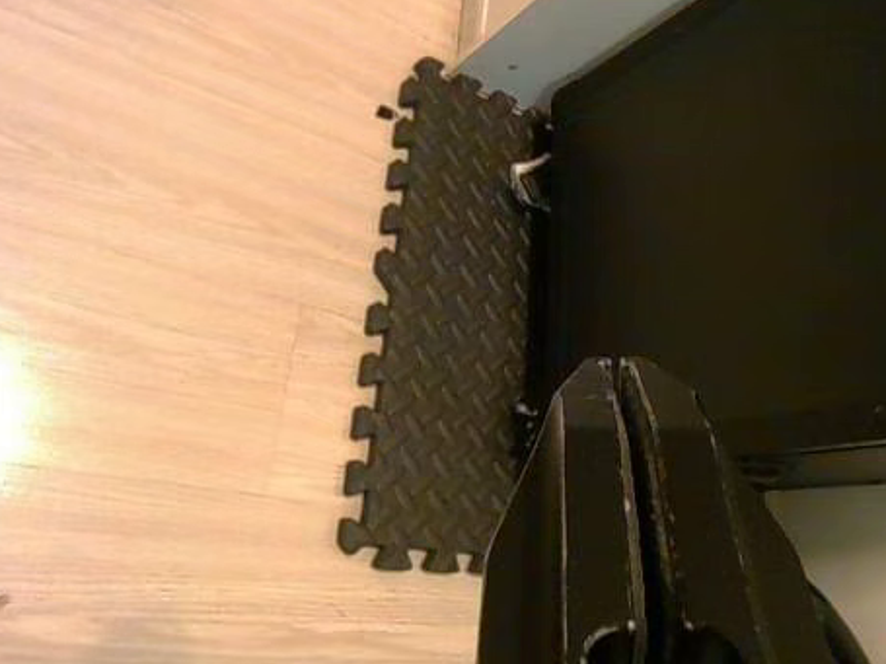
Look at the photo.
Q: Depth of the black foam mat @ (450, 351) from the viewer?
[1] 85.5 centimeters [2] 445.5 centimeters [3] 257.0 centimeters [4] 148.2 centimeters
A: 1
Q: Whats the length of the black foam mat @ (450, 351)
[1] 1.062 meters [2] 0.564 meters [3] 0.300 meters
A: 2
